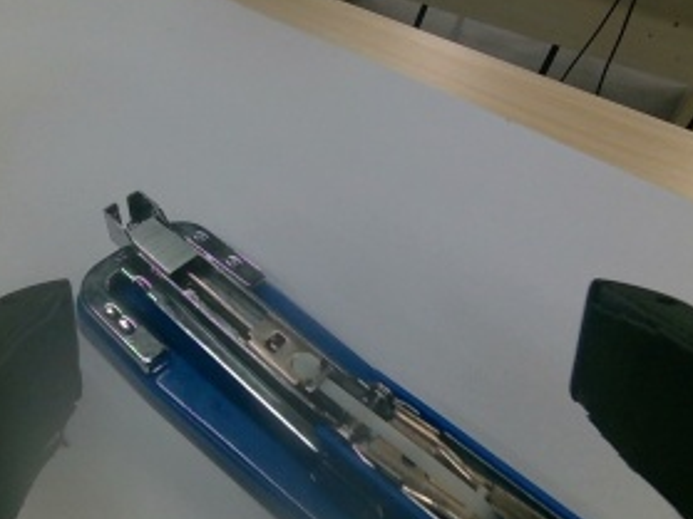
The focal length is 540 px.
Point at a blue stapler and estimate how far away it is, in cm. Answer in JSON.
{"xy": [368, 473], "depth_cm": 12.8}
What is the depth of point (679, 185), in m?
0.281
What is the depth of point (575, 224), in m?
0.228
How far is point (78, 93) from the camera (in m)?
0.298
